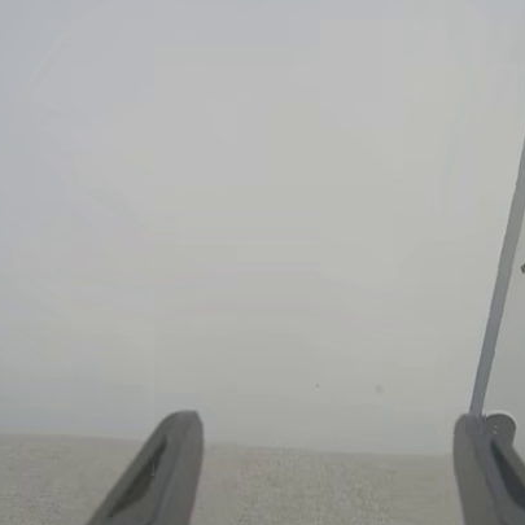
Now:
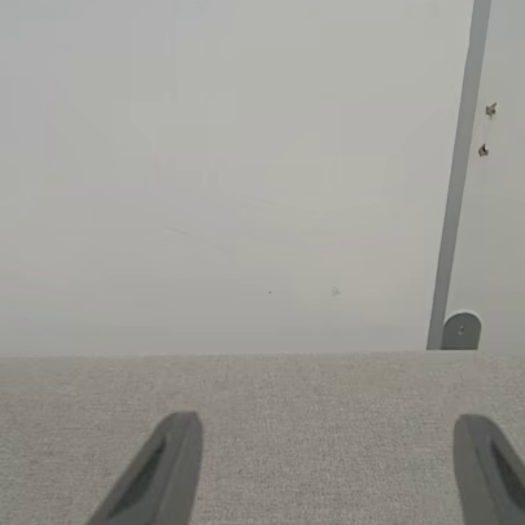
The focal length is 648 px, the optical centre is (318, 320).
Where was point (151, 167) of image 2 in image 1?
[218, 267]
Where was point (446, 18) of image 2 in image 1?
[495, 153]
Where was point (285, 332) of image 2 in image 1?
[328, 423]
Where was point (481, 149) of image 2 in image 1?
[523, 267]
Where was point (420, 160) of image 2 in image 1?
[465, 274]
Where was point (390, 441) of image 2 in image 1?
out of view
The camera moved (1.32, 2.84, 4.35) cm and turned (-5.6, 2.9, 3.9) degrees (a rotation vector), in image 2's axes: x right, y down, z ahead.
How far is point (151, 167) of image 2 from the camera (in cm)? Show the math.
Match in image 1: (218, 267)
Lens distortion: small
Corrected for the turn = (218, 267) rotated by (5.6, -2.9, -3.9) degrees = (177, 210)
Parallax in y = 210 - 167 = 43 px
Pixels from centre = 210 - 320 = -110 px
Depth = (focal length · move down - pixels from centre · move ahead) / parallax = (648 · 2.84 - (-110) · 4.35) / 43 = (1840.32 - (-478.5)) / 43 = 2318.82 / 43 = 53.9 cm
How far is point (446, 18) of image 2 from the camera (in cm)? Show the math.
Match in image 1: (495, 153)
Lens distortion: small
Corrected for the turn = (495, 153) rotated by (5.6, -2.9, -3.9) degrees = (451, 75)
Parallax in y = 75 - 18 = 57 px
Pixels from centre = 75 - 320 = -245 px
Depth = (focal length · move down - pixels from centre · move ahead) / parallax = (648 · 2.84 - (-245) · 4.35) / 57 = (1840.32 - (-1065.75)) / 57 = 2906.07 / 57 = 51.0 cm
